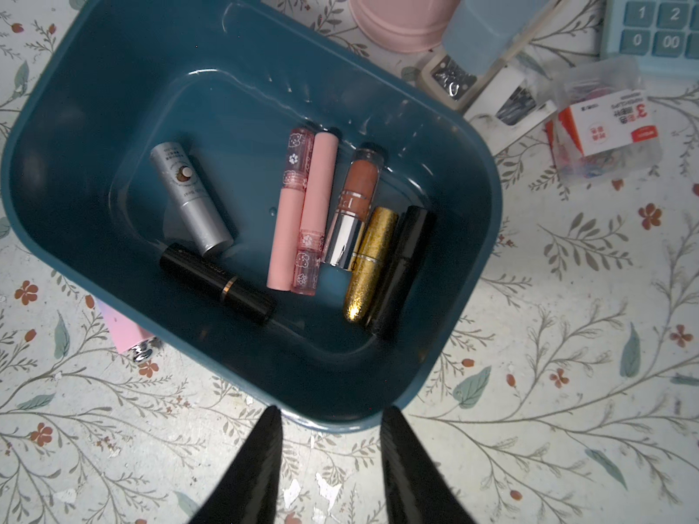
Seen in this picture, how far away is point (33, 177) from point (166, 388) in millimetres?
146

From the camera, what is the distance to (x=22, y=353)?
0.205m

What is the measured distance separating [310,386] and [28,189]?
186mm

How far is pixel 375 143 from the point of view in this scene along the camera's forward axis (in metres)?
0.203

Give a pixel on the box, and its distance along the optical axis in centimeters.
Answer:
[64,136], 16.4 centimeters

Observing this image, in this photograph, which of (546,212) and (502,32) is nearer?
(502,32)

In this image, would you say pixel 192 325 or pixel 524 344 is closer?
pixel 192 325

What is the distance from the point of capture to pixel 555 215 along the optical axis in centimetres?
21.8

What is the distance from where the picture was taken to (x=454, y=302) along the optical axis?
14.8 centimetres

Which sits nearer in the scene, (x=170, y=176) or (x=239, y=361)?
(x=239, y=361)

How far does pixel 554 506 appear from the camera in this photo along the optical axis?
21.1 centimetres

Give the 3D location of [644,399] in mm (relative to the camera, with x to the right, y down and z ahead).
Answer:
(203, 88, 214)

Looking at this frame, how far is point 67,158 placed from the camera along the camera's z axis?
170 millimetres

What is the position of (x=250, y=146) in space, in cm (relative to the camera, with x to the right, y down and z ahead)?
(-7.3, -7.9, 21.1)

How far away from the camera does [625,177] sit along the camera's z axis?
20.6 centimetres

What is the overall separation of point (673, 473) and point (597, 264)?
139 mm

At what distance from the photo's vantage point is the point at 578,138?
195 millimetres

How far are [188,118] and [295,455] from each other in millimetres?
240
